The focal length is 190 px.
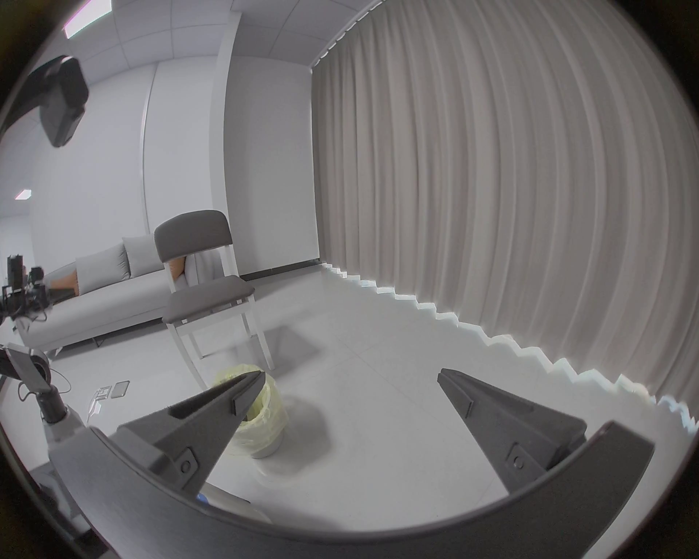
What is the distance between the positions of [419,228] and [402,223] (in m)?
0.144

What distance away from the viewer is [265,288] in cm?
192.7

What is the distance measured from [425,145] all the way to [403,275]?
0.974 m

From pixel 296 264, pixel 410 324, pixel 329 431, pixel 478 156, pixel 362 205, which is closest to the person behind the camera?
pixel 329 431

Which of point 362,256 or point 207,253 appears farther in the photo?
point 362,256

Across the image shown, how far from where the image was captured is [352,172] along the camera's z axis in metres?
1.698

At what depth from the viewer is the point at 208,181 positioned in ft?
3.700

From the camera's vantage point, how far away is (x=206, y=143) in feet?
3.381

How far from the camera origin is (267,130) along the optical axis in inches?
70.71

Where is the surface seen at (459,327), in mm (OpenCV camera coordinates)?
(718, 307, 1102)

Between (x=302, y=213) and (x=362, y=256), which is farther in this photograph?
(x=302, y=213)

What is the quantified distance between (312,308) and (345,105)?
78.69 inches

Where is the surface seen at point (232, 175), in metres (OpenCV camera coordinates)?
(-1.324, -1.188, 1.754)

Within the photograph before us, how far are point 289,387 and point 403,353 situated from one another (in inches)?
23.21

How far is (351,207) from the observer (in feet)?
5.993

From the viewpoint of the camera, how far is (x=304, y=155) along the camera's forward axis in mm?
2151

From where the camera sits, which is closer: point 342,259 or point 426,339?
point 426,339

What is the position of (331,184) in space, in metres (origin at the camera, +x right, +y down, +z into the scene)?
(-0.208, -1.101, 2.020)

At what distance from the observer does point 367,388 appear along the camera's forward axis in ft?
2.449

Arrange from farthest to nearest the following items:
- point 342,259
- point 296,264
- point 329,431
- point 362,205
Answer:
point 296,264 → point 342,259 → point 362,205 → point 329,431

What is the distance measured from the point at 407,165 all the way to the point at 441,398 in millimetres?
1438

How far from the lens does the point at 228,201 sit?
5.941 feet

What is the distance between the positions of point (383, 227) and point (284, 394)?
1.379 meters
